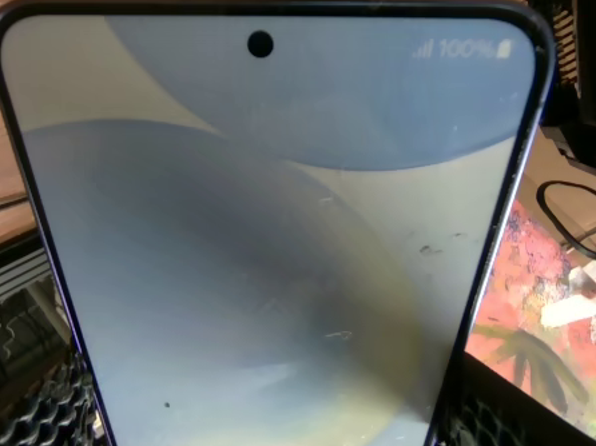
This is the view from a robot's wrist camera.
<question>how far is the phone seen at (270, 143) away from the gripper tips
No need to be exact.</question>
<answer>0.05 m</answer>
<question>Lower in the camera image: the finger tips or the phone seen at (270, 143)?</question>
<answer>the finger tips</answer>
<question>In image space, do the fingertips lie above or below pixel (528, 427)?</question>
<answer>above</answer>
